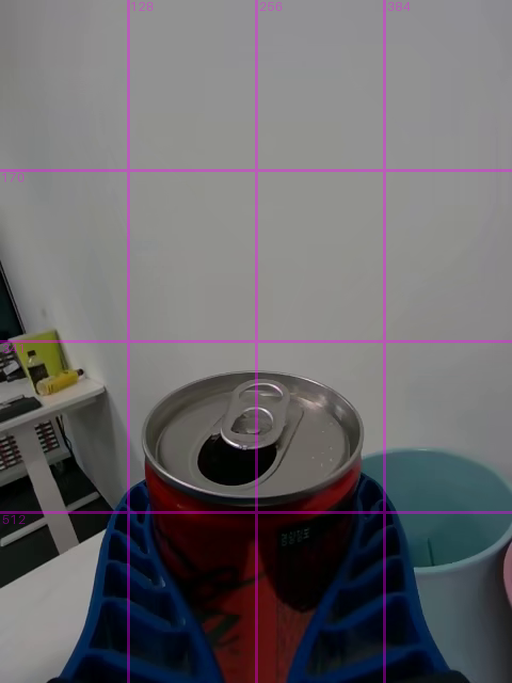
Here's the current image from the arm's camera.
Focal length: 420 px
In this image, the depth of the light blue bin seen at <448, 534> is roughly 16.3 in.
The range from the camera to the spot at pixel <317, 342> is 21.1 in.
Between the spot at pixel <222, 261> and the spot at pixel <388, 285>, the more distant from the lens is the spot at pixel <222, 261>.
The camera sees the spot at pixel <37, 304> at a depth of 91.0 in.
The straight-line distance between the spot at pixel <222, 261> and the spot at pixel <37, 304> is 79.3 in.
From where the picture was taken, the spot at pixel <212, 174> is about 24.0 in away.
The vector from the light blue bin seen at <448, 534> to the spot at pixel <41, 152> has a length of 57.7 in.
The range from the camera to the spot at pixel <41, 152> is 51.2 in.
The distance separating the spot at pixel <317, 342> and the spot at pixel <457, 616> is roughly 12.6 in.
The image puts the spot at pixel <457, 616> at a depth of 11.0 in.
